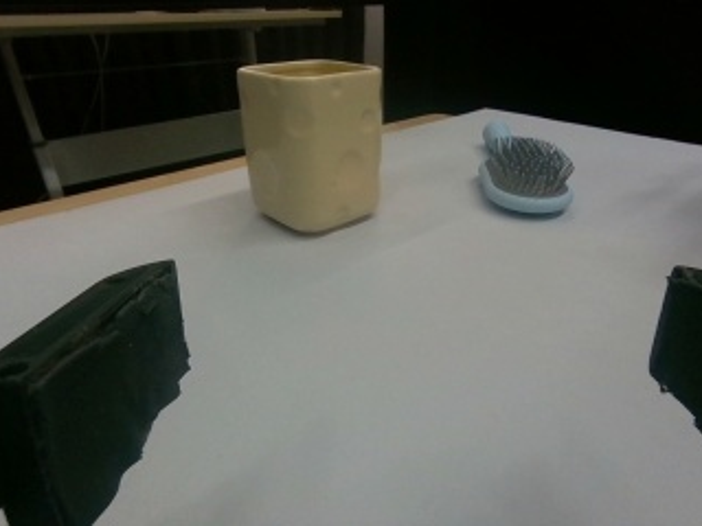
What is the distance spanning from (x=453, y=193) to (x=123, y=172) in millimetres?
1603

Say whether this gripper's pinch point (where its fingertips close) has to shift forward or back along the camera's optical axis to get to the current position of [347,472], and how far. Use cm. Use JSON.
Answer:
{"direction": "forward", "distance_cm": 6.4}

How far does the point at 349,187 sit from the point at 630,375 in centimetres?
21.6

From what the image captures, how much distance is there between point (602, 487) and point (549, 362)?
0.068 m

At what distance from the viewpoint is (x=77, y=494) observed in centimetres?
5.9

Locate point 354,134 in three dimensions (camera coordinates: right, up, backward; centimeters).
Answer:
(0.3, 8.9, -33.2)

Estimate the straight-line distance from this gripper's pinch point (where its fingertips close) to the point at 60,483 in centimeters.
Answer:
7.7

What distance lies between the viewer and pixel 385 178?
1.528 feet

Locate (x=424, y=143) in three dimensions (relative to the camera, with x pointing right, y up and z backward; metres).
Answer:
(0.091, 0.147, -0.582)

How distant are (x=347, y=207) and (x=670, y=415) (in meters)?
0.237

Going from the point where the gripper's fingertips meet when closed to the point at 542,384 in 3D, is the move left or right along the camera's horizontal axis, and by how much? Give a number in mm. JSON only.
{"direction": "right", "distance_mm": 73}

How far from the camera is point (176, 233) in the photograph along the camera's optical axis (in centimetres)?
36.5

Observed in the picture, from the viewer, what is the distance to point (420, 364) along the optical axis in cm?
22.8

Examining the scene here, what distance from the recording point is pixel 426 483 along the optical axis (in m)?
0.171

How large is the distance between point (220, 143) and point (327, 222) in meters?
1.687

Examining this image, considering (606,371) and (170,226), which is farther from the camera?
(170,226)

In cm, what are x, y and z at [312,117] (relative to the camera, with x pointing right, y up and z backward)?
(-2.4, 9.4, -31.0)

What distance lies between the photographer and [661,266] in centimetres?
30.6

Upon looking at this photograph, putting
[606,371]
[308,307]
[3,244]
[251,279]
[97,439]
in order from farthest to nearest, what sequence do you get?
[3,244] → [251,279] → [308,307] → [606,371] → [97,439]

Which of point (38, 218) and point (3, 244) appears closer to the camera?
point (3, 244)

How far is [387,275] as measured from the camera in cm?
30.4

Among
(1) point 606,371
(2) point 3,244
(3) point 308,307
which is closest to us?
(1) point 606,371

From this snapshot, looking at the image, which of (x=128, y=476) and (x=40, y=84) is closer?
(x=128, y=476)

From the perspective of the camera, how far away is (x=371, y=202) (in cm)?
37.2

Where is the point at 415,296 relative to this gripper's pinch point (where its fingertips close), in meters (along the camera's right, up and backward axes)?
(0.024, -0.013, -0.168)

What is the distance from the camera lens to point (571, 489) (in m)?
0.166

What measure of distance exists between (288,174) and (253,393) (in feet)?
0.549
